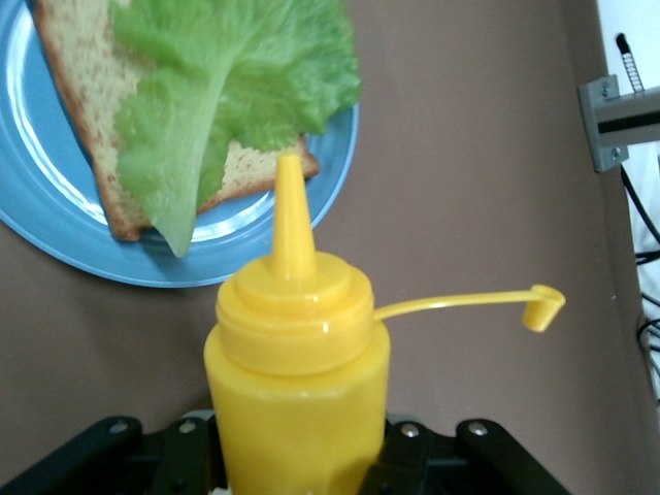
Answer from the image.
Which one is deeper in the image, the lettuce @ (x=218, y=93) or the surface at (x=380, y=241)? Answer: The surface at (x=380, y=241).
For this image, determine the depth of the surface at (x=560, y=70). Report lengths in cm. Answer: 35.3 cm.
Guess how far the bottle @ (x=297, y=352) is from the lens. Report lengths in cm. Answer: 8.5 cm.
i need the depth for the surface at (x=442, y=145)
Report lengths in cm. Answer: 30.8 cm.
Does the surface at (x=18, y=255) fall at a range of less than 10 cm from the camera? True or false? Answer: False.
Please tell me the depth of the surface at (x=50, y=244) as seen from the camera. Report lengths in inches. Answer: 7.6 in.
